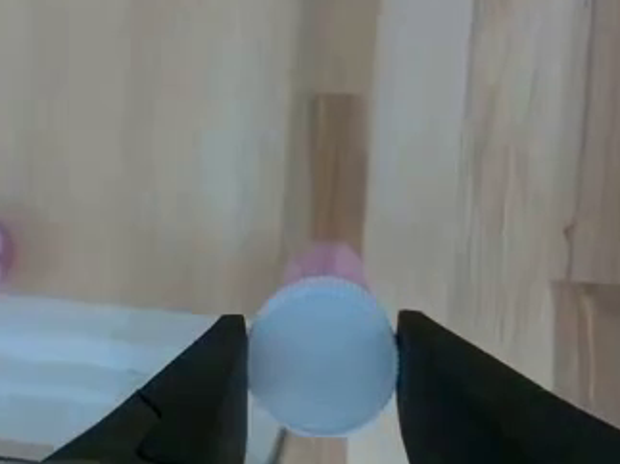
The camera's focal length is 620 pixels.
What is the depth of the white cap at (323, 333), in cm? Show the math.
True size ≈ 2.7 cm
Edge pixels: (323, 277), (323, 436)
Size in pixels = 436 − 277 = 159 px
Distance from the camera = focal length × true size ÷ size in pixels = 620 × 2.7 ÷ 159 = 10.5 cm
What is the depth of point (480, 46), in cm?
29.3
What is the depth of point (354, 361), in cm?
10.2
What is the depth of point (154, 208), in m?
0.169
